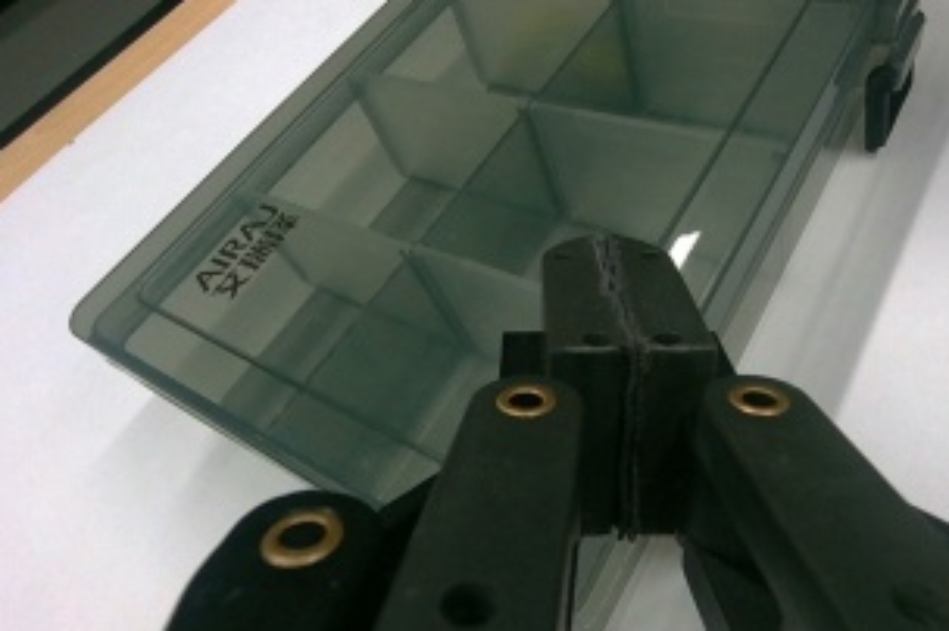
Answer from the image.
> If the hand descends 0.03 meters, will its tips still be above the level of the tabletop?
Yes
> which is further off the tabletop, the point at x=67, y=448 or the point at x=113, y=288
The point at x=113, y=288
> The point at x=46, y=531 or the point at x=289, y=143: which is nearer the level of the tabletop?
The point at x=46, y=531
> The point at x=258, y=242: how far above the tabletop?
Around 0.034 meters
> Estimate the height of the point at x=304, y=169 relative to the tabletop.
Around 0.032 meters
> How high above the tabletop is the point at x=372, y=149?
Around 0.022 meters
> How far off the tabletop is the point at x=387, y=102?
Around 0.035 meters
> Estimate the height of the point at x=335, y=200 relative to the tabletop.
Around 0.018 meters
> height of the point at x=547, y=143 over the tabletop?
Around 0.032 meters
